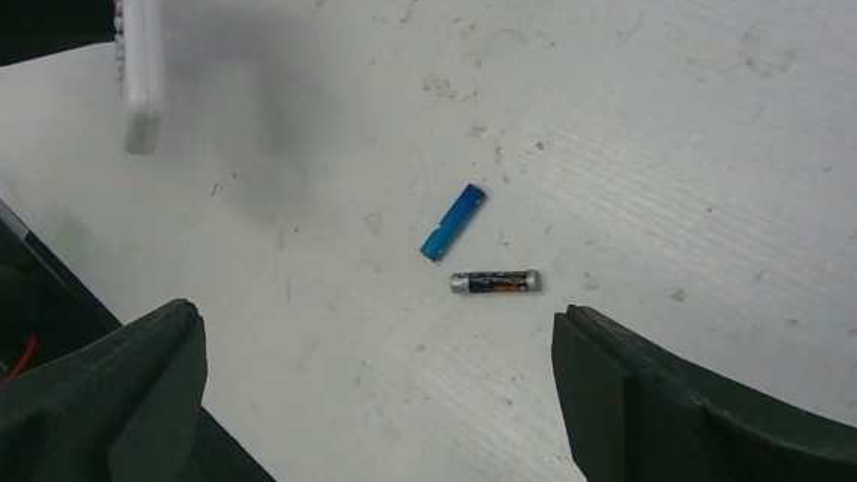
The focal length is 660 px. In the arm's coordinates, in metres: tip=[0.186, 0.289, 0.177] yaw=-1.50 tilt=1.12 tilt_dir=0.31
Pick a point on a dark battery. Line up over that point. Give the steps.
Dark battery: pixel (492, 281)
Spot straight below the gripper: (554, 336)
Offset right in the picture ≈ -0.025 m
Offset up in the picture ≈ 0.026 m
Picture right, in the arm's axes = (cos(yaw), sin(yaw)) = (cos(-1.50), sin(-1.50)) = (0.071, -0.997)
Picture up, in the arm's axes = (-sin(yaw), cos(yaw)) = (0.997, 0.071)
Move = offset right × picture right + offset up × picture up = -0.025 × (0.071, -0.997) + 0.026 × (0.997, 0.071) = (0.024, 0.027) m
New position = tip + move = (0.186, 0.289) + (0.024, 0.027) = (0.210, 0.316) m
Length of the move = √(0.024² + 0.027²) = 0.036 m
Lined up before moving (within 0.02 m)? 0.036 ≥ 0.02, so no
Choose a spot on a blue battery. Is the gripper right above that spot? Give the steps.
Blue battery: pixel (470, 200)
Spot straight below the gripper: (554, 336)
Offset right in the picture ≈ -0.036 m
Offset up in the picture ≈ 0.066 m
Picture right, in the arm's axes = (cos(yaw), sin(yaw)) = (cos(-1.50), sin(-1.50)) = (0.071, -0.997)
Picture up, in the arm's axes = (-sin(yaw), cos(yaw)) = (0.997, 0.071)
Move = offset right × picture right + offset up × picture up = -0.036 × (0.071, -0.997) + 0.066 × (0.997, 0.071) = (0.063, 0.041) m
New position = tip + move = (0.186, 0.289) + (0.063, 0.041) = (0.249, 0.330) m
Length of the move = √(0.063² + 0.041²) = 0.075 m
Lined up (within 0.02 m)? 0.075 ≥ 0.02, so no
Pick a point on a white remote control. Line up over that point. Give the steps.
White remote control: pixel (140, 37)
Spot straight below the gripper: (554, 336)
Offset right in the picture ≈ -0.143 m
Offset up in the picture ≈ 0.125 m
Picture right, in the arm's axes = (cos(yaw), sin(yaw)) = (cos(-1.50), sin(-1.50)) = (0.071, -0.997)
Picture up, in the arm's axes = (-sin(yaw), cos(yaw)) = (0.997, 0.071)
Move = offset right × picture right + offset up × picture up = -0.143 × (0.071, -0.997) + 0.125 × (0.997, 0.071) = (0.114, 0.151) m
New position = tip + move = (0.186, 0.289) + (0.114, 0.151) = (0.300, 0.440) m
Length of the move = √(0.114² + 0.151²) = 0.189 m
Lined up before moving (within 0.02 m)? 0.189 ≥ 0.02, so no
